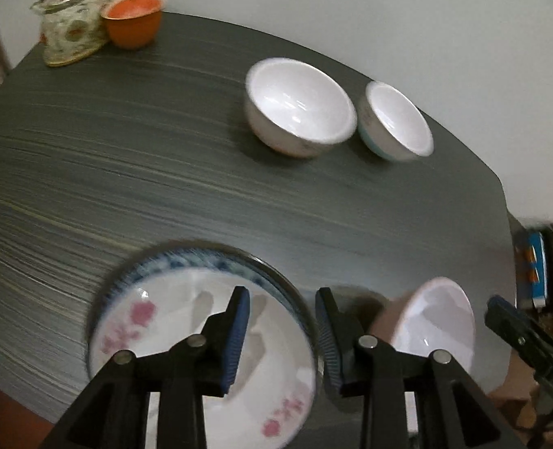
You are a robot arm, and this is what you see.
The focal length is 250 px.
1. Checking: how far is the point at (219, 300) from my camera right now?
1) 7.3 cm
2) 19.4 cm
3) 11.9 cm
2)
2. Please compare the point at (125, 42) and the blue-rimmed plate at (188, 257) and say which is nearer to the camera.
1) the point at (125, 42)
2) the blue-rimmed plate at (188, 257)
2)
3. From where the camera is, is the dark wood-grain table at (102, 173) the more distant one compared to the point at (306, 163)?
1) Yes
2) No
2)
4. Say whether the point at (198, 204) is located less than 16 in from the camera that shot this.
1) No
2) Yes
2)
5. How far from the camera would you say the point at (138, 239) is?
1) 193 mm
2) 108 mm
1)
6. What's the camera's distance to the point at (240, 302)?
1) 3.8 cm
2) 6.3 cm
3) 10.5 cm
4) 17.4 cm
3)
